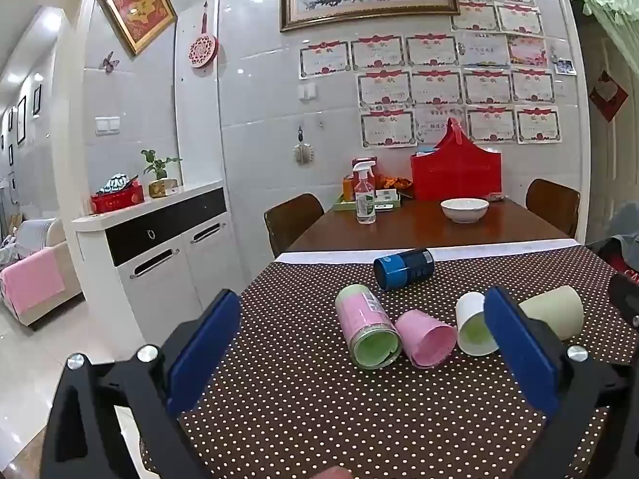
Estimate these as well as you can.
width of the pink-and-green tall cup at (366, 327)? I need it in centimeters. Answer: I'd put it at 6.4 centimeters.
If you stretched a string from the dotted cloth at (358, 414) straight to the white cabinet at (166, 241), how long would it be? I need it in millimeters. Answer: approx 1228 millimeters
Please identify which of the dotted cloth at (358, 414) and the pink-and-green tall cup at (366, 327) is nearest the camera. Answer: That's the dotted cloth.
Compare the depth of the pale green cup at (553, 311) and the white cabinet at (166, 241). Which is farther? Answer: Farther: the white cabinet
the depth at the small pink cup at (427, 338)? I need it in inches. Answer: 13.9 inches, roughly.
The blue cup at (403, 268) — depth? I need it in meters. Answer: I'd estimate 0.556 meters.
